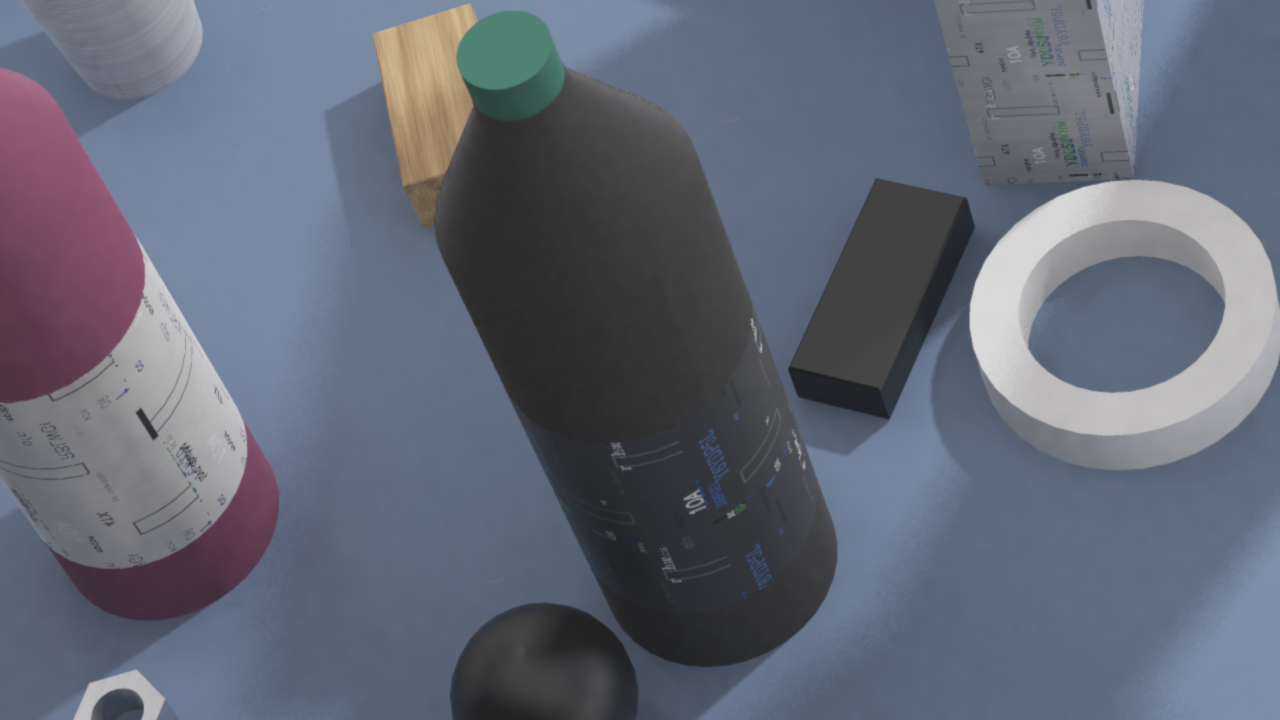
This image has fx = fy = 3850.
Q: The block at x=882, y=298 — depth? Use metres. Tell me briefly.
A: Close to 1.44 metres.
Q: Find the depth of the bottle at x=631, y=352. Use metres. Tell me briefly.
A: Its depth is about 1.23 metres.
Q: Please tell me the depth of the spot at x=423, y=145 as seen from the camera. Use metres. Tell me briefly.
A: 1.52 metres or so.
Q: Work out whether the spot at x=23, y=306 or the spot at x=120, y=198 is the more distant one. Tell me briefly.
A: The spot at x=120, y=198 sits farther back.
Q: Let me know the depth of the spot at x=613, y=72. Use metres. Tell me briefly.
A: It's roughly 1.55 metres from the lens.
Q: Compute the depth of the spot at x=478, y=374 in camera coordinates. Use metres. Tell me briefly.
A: Approximately 1.49 metres.
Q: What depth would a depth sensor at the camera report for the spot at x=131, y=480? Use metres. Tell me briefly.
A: Around 1.38 metres.
